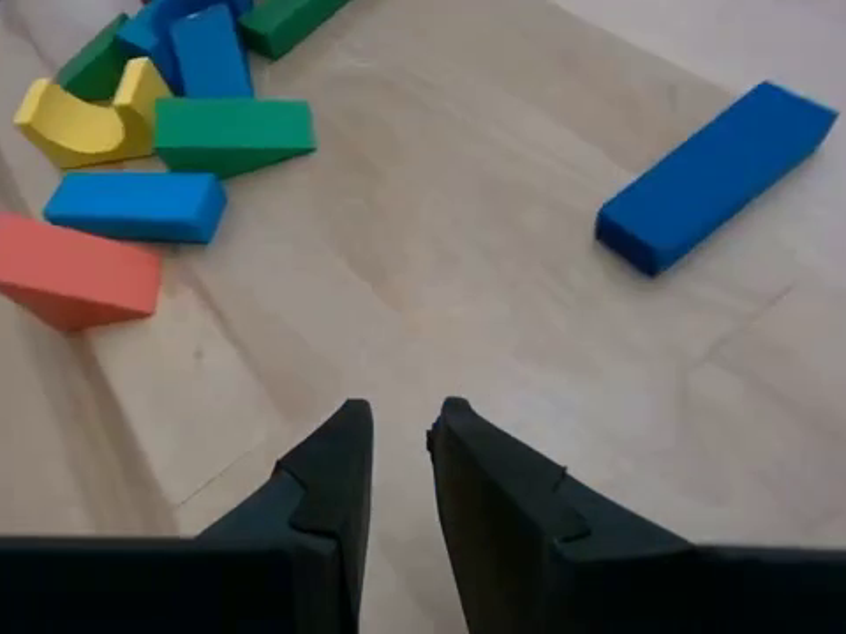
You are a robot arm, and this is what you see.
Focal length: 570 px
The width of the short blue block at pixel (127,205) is 2.7 cm.
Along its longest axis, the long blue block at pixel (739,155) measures 7.3 cm.
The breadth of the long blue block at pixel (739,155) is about 2.6 cm.
